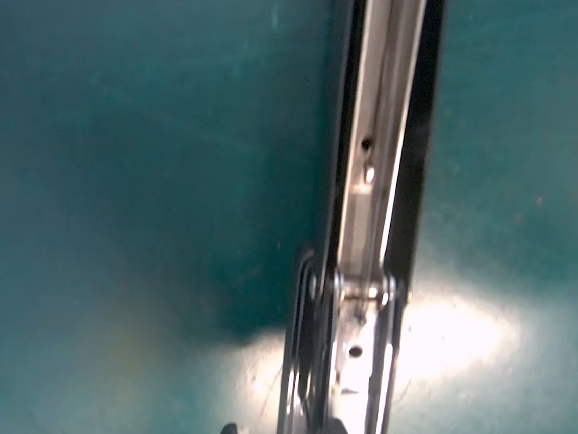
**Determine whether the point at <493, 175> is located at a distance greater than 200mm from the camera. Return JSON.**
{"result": false}

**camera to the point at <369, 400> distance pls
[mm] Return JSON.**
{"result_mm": 99}

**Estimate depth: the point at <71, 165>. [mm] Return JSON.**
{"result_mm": 107}

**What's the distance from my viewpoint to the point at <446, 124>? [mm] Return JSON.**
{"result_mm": 107}

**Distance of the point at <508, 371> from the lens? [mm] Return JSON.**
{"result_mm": 122}

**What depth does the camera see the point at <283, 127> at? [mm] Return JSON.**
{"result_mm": 106}

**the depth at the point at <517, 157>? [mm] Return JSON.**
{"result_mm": 109}

